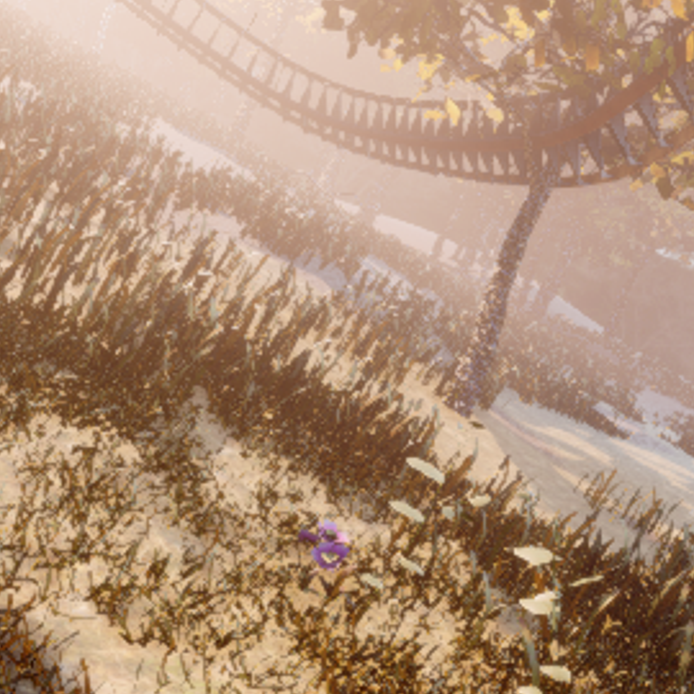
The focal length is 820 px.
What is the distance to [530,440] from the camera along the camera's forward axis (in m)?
23.7

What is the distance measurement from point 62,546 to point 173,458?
2.81m

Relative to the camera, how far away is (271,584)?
839 centimetres

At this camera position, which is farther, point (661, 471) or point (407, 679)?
point (661, 471)

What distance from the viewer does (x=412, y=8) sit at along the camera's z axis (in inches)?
711

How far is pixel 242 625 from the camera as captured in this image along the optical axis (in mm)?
7477

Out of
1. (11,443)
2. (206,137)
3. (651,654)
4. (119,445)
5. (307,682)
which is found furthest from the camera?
(206,137)

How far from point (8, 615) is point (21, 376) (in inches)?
150

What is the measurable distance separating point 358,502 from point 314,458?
0.94 metres

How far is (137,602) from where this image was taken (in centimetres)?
689

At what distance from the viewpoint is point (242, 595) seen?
7393 millimetres

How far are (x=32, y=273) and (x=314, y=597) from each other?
5.84 metres

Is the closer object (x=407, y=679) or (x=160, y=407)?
(x=407, y=679)

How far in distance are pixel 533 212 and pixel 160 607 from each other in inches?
652

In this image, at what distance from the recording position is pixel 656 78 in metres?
16.5

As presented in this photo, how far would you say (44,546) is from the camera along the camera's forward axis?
6.39m

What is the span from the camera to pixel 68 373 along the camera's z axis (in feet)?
32.6

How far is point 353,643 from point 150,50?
75.1 meters

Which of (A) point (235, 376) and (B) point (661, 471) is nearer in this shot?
(A) point (235, 376)

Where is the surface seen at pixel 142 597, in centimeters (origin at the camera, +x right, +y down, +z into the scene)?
(-180, 222, 701)

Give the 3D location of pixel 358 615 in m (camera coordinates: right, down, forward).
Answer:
(0.12, 2.96, 8.78)

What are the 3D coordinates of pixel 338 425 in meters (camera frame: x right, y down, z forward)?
(-0.18, 1.40, 14.07)

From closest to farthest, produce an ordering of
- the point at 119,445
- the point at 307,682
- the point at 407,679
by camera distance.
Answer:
the point at 307,682 < the point at 407,679 < the point at 119,445
